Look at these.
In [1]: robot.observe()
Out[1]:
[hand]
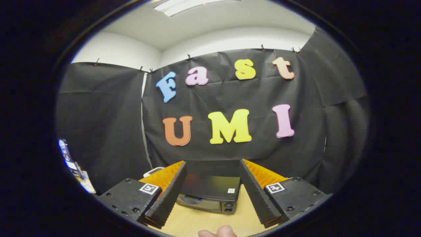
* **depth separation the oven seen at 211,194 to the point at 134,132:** 50.8 centimeters
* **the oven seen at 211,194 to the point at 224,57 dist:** 122.9 centimeters
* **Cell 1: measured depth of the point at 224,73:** 87.9 centimeters
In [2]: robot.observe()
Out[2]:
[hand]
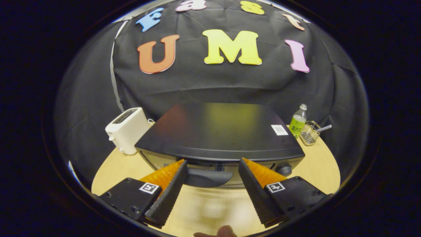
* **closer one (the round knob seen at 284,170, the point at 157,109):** the round knob seen at 284,170
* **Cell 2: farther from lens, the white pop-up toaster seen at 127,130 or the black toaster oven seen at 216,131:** the white pop-up toaster
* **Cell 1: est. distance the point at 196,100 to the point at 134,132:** 74.8 centimeters
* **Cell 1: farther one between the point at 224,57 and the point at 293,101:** the point at 224,57
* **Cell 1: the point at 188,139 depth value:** 88.5 centimeters
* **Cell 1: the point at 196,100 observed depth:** 93.1 centimeters
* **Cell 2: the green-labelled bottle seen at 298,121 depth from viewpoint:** 30.4 centimeters
